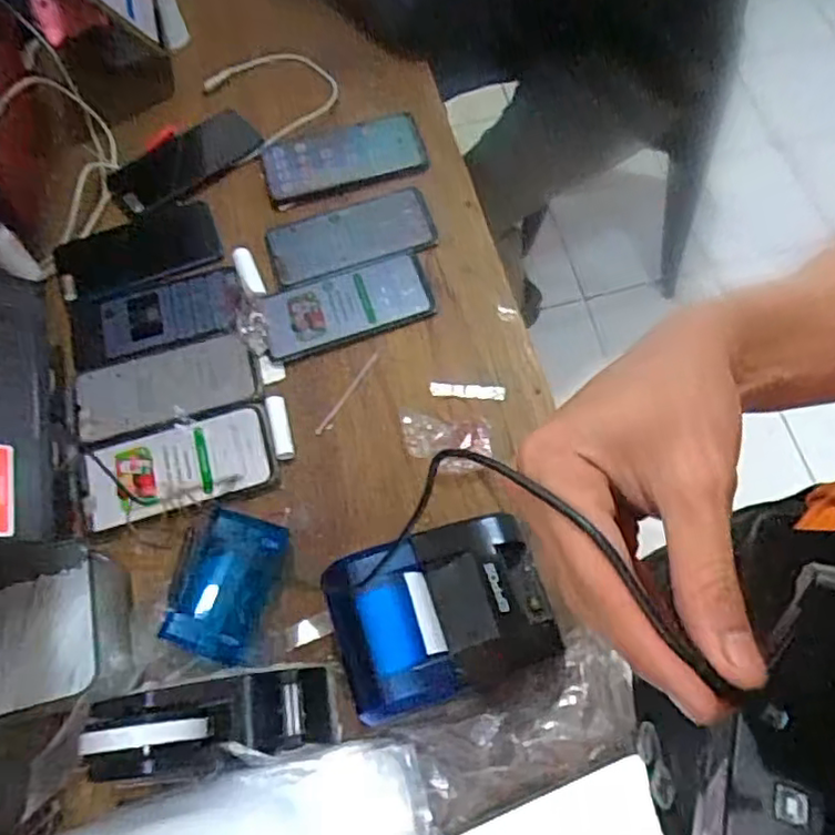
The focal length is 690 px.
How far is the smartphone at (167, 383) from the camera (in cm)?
64.0
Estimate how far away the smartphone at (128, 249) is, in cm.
70.3
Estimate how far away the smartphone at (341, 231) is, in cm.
70.3
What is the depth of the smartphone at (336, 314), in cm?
66.5
